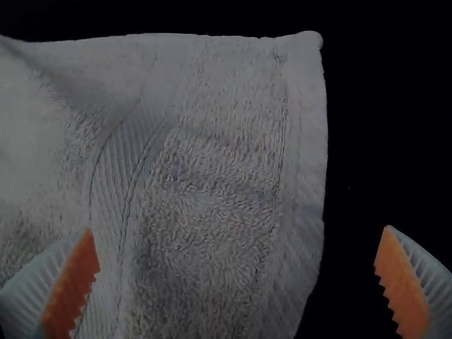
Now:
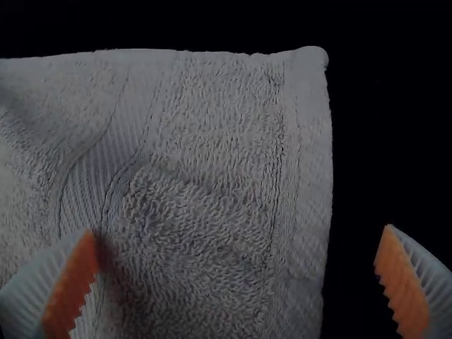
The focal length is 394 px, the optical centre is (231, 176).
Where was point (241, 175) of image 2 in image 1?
[254, 129]
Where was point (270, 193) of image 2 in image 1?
[278, 143]
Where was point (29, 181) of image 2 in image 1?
[73, 136]
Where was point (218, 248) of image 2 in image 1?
[236, 186]
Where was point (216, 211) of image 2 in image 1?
[233, 158]
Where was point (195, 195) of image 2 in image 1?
[216, 148]
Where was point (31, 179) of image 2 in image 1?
[74, 136]
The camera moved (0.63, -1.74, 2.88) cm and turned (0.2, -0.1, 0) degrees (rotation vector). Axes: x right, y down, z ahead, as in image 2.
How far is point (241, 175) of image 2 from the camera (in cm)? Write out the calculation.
In image 1: (254, 129)
Lens distortion: small
With the camera's turn undone = (254, 129) rotated by (-0.2, 0.1, 0) degrees = (255, 130)
Disparity in y = 130 − 175 = -45 px
Pixels from centre = 130 − 176 = -46 px
Depth = (focal length × move down − pixels from centre × move ahead) ÷ disparity = (394 × (-1.74) − (-46) × 2.88) ÷ (-45) = (-685.56 − (-132.48)) ÷ (-45) = -553.08 ÷ (-45) = 12.3 cm
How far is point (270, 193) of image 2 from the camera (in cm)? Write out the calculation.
In image 1: (278, 143)
Lens distortion: small
With the camera's turn undone = (278, 143) rotated by (-0.2, 0.1, 0) degrees = (279, 144)
Disparity in y = 144 − 193 = -49 px
Pixels from centre = 144 − 176 = -32 px
Depth = (focal length × move down − pixels from centre × move ahead) ÷ disparity = (394 × (-1.74) − (-32) × 2.88) ÷ (-49) = (-685.56 − (-92.16)) ÷ (-49) = -593.4 ÷ (-49) = 12.1 cm
